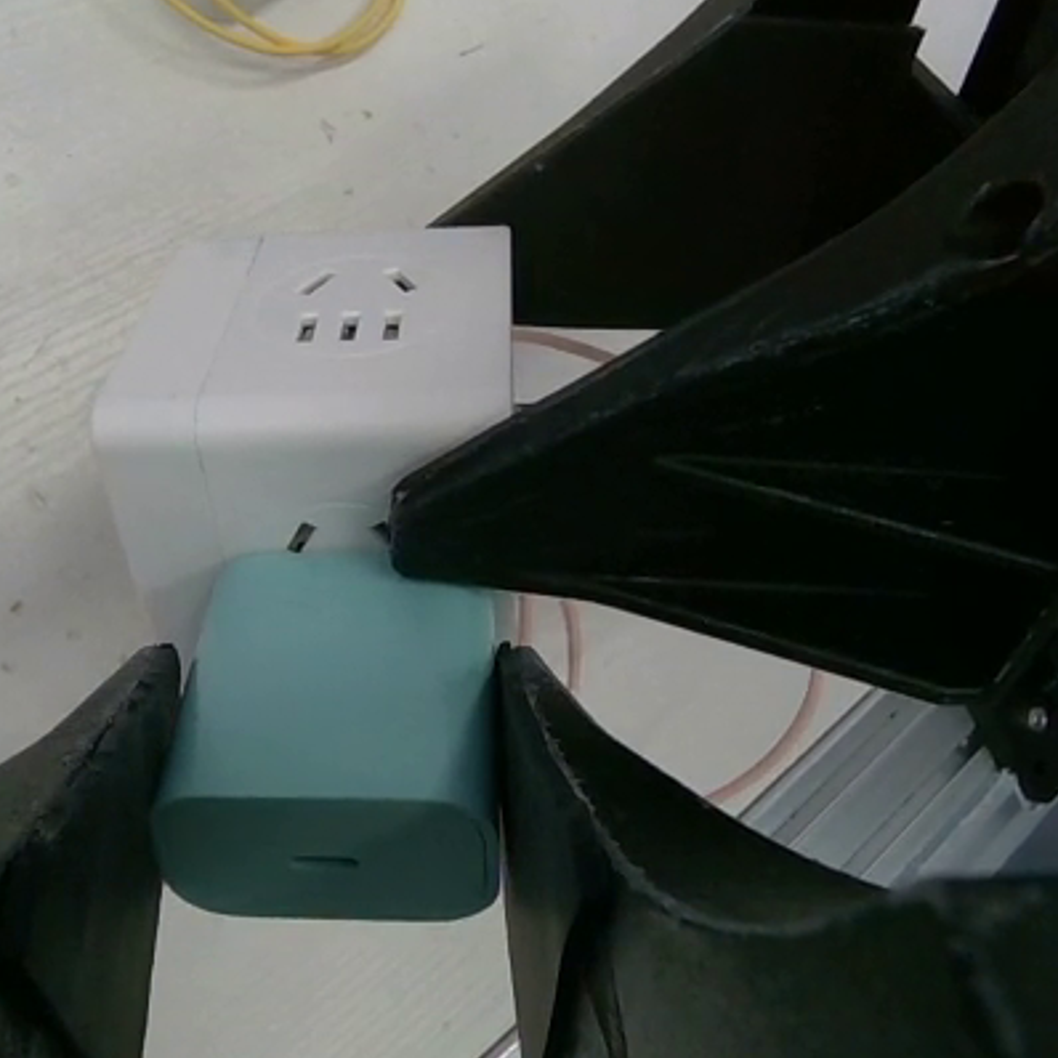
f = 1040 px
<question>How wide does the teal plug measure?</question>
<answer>38mm.</answer>
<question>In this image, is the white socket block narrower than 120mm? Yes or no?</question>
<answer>Yes.</answer>
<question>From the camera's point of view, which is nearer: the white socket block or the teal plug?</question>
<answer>The teal plug.</answer>
